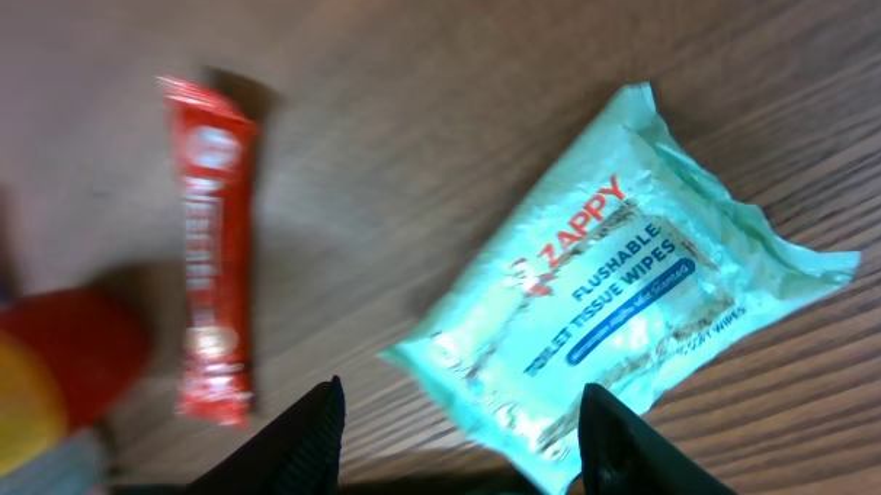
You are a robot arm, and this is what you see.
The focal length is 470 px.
<question>To swap the green pouch and the red packet located at <211, 131>, which way should someone at the camera slide the green pouch, left or right?
1: left 2: right</question>
<answer>1</answer>
<question>Passing an item from the spot of the green pouch to the spot of the red packet located at <211, 131>, which image direction does it move: left or right?
1: right 2: left</question>
<answer>2</answer>
<question>With scissors working down from the picture's top, which of the red packet located at <211, 131> or the green pouch do they reach first?
1: the green pouch 2: the red packet</question>
<answer>2</answer>
